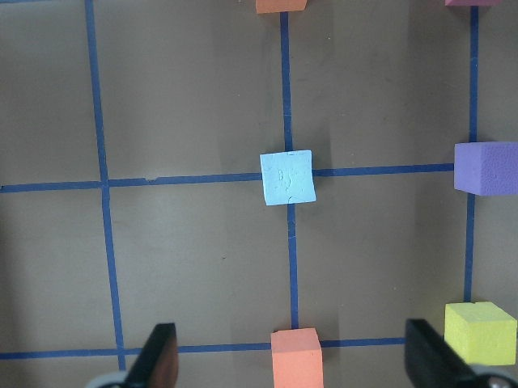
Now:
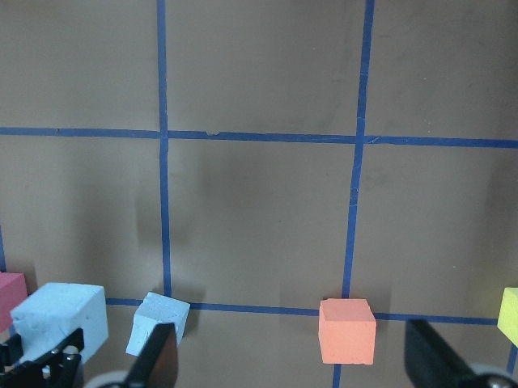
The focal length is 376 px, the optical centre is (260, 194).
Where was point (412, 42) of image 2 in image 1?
[327, 83]
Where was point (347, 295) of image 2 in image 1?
[297, 325]
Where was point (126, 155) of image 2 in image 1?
[69, 206]
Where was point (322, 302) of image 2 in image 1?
[272, 335]
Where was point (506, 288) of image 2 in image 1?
[446, 305]
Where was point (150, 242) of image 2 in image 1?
[99, 290]
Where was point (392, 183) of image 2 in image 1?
[326, 213]
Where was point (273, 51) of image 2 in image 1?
[201, 99]
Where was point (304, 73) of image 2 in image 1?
[232, 117]
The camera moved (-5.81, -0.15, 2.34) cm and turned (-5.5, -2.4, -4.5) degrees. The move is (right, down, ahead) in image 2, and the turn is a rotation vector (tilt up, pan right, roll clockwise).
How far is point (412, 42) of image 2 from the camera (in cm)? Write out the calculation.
In image 1: (327, 83)
Lens distortion: small
With the camera's turn undone = (327, 83) rotated by (5.5, 2.4, 4.5) degrees = (356, 48)
Disparity in x = 356 - 412 = -56 px
Pixels from centre = 356 - 260 = 96 px
Depth = (focal length × move right - pixels from centre × move ahead) / disparity = (376 × (-5.81) - 96 × 2.34) / (-56) = (-2184.56 - 224.64) / (-56) = -2409.2 / (-56) = 43.0 cm
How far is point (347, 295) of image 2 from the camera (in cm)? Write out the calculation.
In image 1: (297, 325)
Lens distortion: small
With the camera's turn undone = (297, 325) rotated by (5.5, 2.4, 4.5) degrees = (303, 289)
Disparity in x = 303 - 347 = -44 px
Pixels from centre = 303 - 260 = 43 px
Depth = (focal length × move right - pixels from centre × move ahead) / disparity = (376 × (-5.81) - 43 × 2.34) / (-44) = (-2184.56 - 100.62) / (-44) = -2285.18 / (-44) = 51.9 cm
